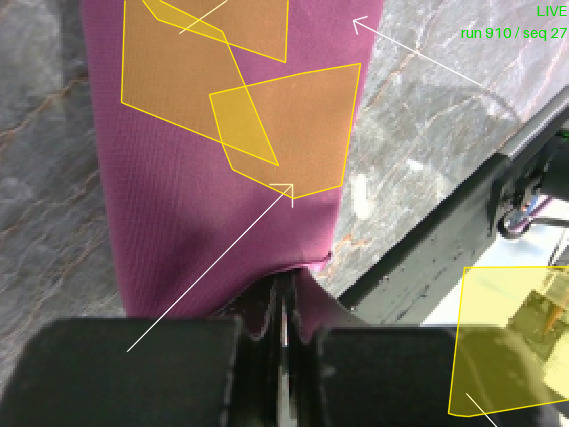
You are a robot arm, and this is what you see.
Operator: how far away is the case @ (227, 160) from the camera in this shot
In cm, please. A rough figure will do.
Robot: That's 10 centimeters.
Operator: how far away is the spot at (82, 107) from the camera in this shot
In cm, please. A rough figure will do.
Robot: Close to 8 centimeters.
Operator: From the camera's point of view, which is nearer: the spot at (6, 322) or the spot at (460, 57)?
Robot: The spot at (6, 322) is closer.
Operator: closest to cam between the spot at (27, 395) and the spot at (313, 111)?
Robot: The spot at (27, 395), by the look of it.
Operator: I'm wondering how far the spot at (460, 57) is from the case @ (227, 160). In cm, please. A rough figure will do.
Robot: roughly 15 centimeters
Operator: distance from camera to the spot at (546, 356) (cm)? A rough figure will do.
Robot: Somewhere near 330 centimeters.
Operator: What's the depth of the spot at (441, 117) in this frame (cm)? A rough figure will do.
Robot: Looks like 20 centimeters.
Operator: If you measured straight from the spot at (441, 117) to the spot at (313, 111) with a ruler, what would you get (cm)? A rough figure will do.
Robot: I get 11 centimeters.
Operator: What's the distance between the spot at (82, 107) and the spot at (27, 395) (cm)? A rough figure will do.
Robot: I'd say 7 centimeters.
